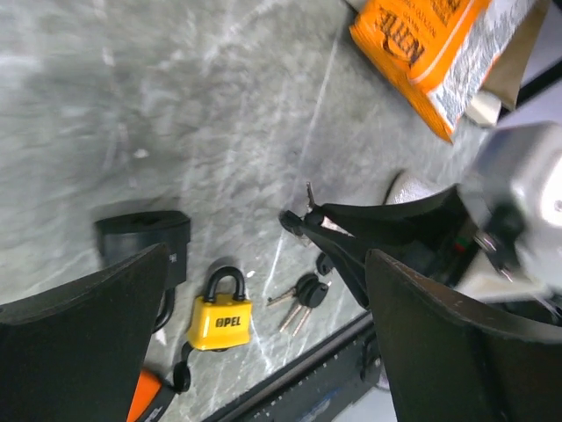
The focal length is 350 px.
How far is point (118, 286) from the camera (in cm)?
10.3
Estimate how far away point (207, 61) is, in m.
0.229
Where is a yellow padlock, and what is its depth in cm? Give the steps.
Position in the image: (221, 318)
Endpoints: (217, 349), (222, 268)
Span in the image = √((222 − 217)² + (349 − 268)²) = 81 px
True span ≈ 6.3 cm
Distance = focal length × true span ÷ span in the image = 350 × 6.3 ÷ 81 = 27.2 cm
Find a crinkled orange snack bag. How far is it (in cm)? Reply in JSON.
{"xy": [413, 39], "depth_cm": 27.4}
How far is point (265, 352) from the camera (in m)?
0.352
